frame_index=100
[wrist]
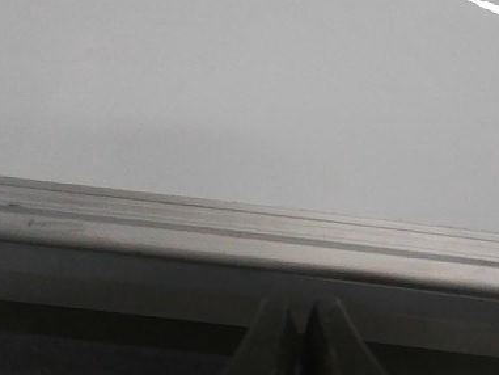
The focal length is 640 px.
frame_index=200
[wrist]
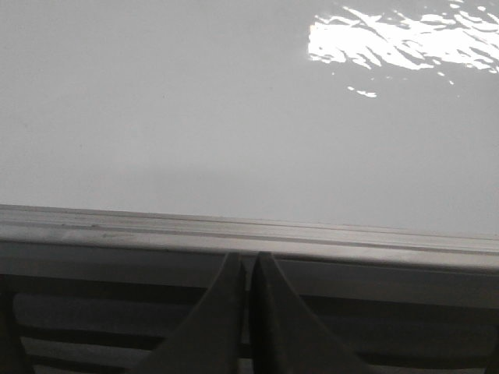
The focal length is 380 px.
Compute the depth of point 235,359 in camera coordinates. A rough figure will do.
That's 0.07 m.
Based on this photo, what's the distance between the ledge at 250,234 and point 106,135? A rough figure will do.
About 0.10 m.
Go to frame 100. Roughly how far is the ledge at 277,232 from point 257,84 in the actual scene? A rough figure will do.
Just about 0.05 m.
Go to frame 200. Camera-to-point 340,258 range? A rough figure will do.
Point 340,258 sits about 0.21 m away.
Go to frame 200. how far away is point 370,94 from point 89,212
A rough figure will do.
0.17 m or so.
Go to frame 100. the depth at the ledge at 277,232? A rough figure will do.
It's about 0.21 m away.
